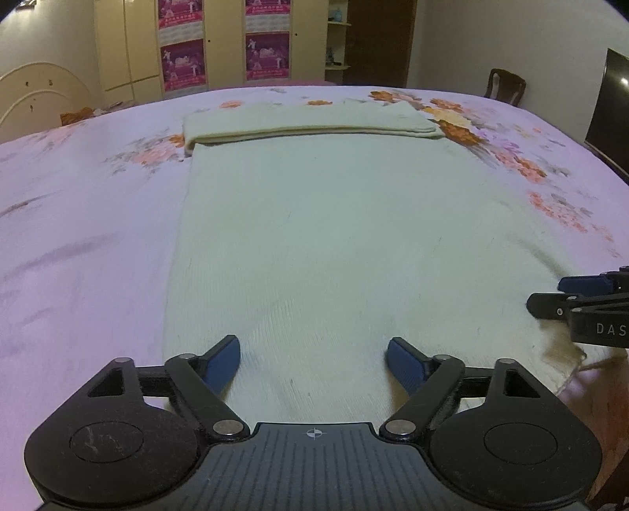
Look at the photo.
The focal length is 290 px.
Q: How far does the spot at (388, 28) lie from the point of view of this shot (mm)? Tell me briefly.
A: The depth is 2386mm.
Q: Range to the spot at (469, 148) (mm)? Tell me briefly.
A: Roughly 392mm from the viewpoint.
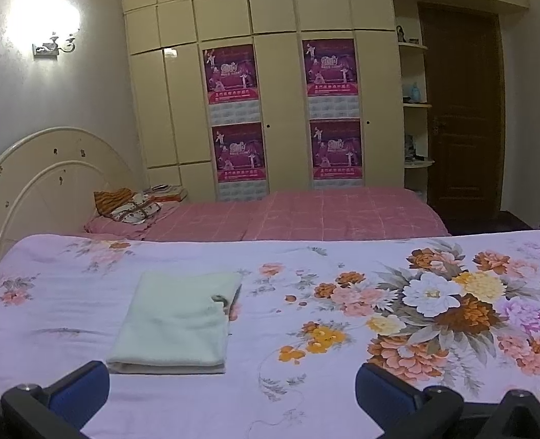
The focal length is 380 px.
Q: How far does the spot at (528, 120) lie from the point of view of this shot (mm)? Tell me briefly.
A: The depth is 2834mm.
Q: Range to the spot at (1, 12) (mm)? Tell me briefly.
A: Roughly 1350mm from the viewpoint.
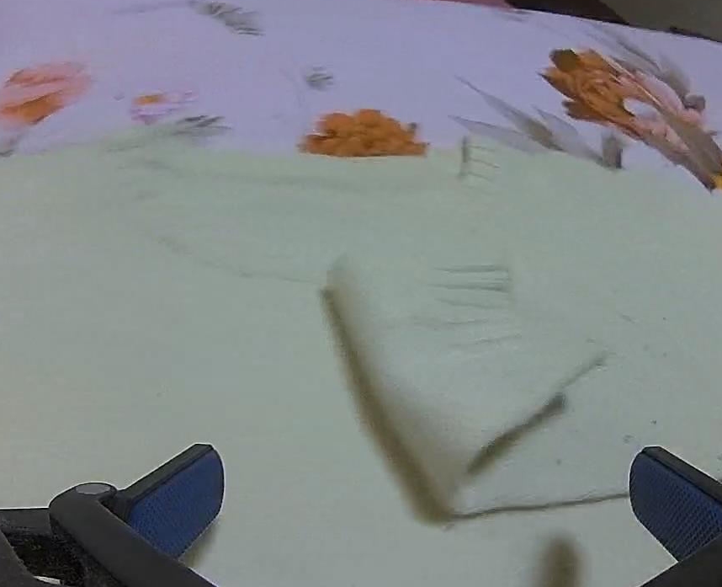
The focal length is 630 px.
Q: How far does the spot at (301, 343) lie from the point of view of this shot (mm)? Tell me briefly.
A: The depth is 200mm.
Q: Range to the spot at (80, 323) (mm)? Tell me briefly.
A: Roughly 191mm from the viewpoint.
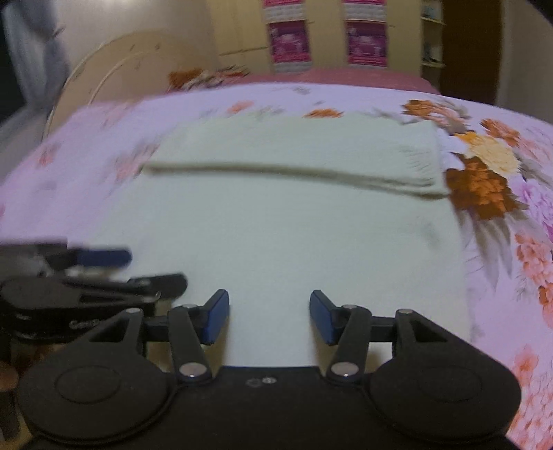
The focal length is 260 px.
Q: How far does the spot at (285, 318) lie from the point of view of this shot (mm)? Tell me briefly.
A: The depth is 159mm.
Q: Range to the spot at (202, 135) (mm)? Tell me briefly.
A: Roughly 375mm from the viewpoint.
